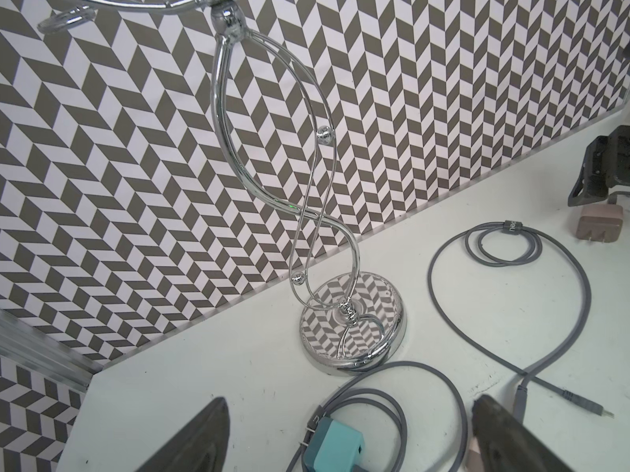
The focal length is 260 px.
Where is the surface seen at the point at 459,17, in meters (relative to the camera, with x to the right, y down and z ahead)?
(0.199, -0.279, 0.362)

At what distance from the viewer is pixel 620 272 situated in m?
0.277

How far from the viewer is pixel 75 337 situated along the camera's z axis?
45.0 cm

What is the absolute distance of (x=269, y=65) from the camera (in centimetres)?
34.0

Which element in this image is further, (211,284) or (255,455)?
(211,284)

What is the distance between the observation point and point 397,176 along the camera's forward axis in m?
0.458

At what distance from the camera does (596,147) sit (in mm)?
280

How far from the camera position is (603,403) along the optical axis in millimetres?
204

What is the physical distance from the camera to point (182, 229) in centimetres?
40.8

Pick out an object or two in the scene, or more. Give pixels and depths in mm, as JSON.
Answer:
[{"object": "chrome stand", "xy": [351, 327], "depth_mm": 331}, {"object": "teal adapter", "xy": [336, 445], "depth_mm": 237}]

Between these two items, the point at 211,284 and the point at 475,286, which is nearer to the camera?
the point at 475,286

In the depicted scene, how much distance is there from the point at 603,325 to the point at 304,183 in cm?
39.7

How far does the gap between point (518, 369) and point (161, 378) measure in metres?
0.464

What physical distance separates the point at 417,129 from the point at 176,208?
1.259 feet

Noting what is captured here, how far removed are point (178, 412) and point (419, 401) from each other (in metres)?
0.314

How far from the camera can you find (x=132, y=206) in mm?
377

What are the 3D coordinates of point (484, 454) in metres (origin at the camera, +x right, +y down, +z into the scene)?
(0.053, 0.064, 0.074)

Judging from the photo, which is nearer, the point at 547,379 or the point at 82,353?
the point at 547,379
